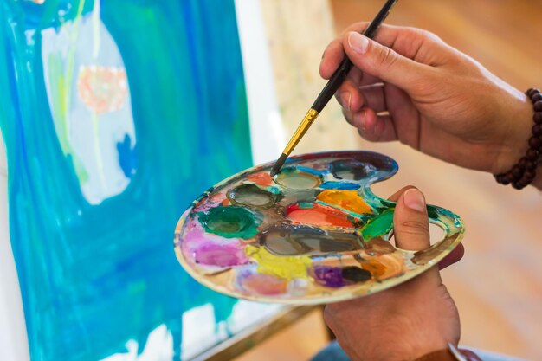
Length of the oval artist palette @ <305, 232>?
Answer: 220 mm
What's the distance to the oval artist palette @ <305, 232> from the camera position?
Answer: 698 mm
